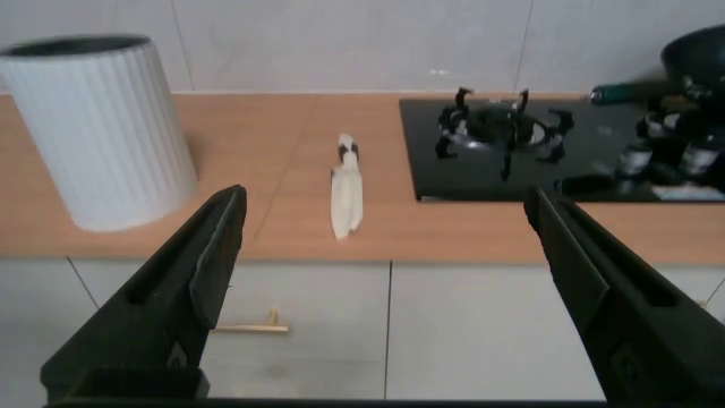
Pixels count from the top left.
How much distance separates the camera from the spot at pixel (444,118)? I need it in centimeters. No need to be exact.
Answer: 67 centimeters
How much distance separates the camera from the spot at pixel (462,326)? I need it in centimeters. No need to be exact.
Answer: 53 centimeters
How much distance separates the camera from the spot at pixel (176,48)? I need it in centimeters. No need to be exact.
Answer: 89 centimeters
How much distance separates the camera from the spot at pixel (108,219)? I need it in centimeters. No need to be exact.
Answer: 44 centimeters
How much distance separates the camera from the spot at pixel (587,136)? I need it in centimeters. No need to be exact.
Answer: 61 centimeters
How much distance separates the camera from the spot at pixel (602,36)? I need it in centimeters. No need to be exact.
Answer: 87 centimeters
